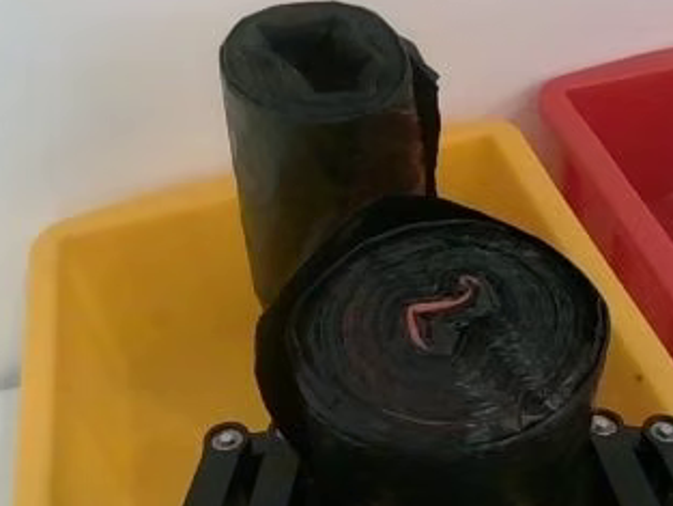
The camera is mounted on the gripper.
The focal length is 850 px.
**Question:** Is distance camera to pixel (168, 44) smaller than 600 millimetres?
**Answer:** yep

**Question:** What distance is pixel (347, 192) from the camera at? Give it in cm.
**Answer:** 19 centimetres

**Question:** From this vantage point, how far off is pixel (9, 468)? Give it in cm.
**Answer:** 33 centimetres

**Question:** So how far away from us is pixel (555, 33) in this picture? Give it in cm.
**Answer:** 33 centimetres

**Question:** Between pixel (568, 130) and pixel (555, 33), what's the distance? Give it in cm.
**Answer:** 4 centimetres

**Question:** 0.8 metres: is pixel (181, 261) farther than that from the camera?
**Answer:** nope

